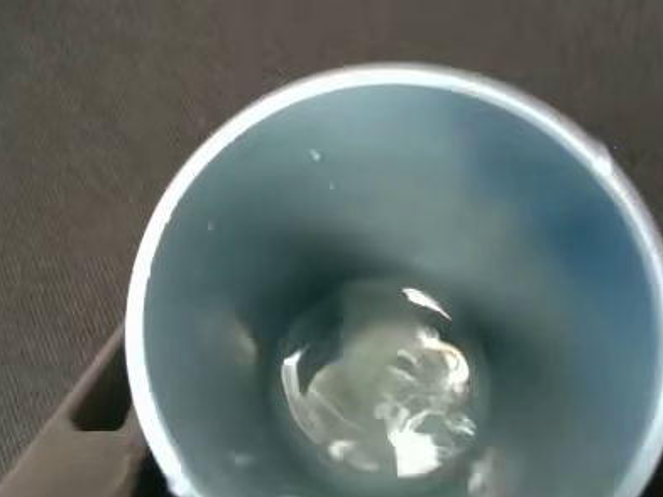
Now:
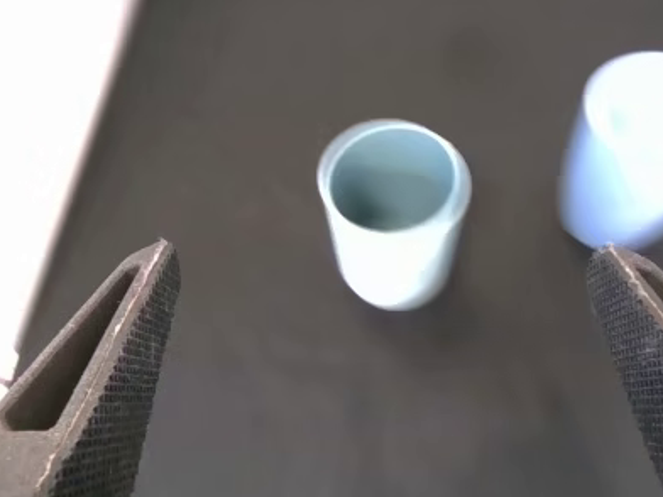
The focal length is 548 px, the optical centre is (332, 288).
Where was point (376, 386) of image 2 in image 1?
out of view
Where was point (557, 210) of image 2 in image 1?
out of view
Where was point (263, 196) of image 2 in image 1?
[139, 199]
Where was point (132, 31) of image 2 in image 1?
out of view
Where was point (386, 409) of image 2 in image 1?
out of view
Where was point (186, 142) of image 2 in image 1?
[16, 77]
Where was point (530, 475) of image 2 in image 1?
out of view
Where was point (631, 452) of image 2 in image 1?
out of view
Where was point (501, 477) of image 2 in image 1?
out of view
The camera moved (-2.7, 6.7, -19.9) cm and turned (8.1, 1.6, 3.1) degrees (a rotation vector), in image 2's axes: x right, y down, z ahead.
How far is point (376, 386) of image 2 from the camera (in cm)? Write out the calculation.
Match in image 1: out of view, so can't triangulate
Estimated depth ≈ 33.2 cm
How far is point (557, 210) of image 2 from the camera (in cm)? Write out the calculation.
Match in image 1: out of view, so can't triangulate
Estimated depth ≈ 37.0 cm
